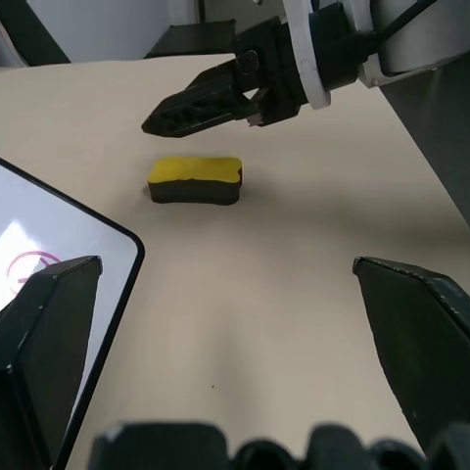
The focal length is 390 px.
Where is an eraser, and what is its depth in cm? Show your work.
Pixel: (195, 181)
Endpoints: (147, 181), (241, 181)
Apparent span = 241 − 147 = 94 px
Actual span ≈ 7.3 cm
Distance = focal length × actual span / apparent span = 390 × 7.3 / 94 = 30.3 cm
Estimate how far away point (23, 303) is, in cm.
6.8
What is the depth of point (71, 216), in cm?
20.7
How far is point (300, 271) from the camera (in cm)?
24.7
